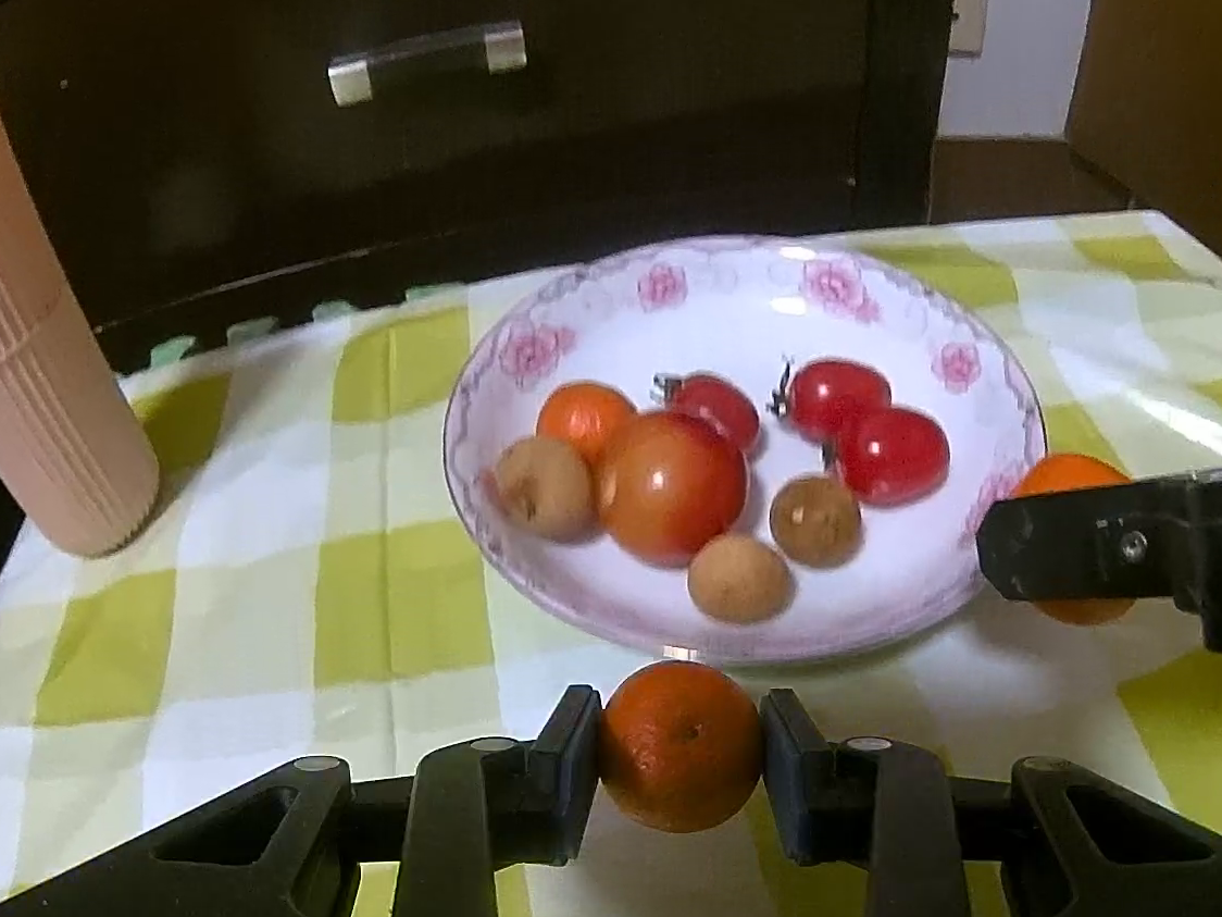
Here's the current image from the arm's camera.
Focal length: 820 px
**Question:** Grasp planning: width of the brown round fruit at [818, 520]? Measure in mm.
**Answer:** 26 mm

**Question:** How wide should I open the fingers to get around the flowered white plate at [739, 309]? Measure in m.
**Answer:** 0.178 m

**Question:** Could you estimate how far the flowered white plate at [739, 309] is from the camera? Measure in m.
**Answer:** 0.303 m

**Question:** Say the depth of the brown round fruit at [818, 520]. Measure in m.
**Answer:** 0.222 m

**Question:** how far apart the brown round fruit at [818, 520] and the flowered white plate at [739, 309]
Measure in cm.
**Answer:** 11.6 cm

